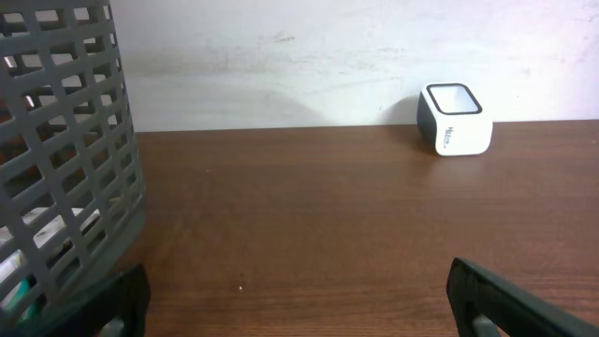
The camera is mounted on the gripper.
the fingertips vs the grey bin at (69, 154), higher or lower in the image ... Lower.
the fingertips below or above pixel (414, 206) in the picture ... Below.
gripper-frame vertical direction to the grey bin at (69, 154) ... Down.
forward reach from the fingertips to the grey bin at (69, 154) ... 15.3 cm.
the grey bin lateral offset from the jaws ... Left by 18.7 cm.
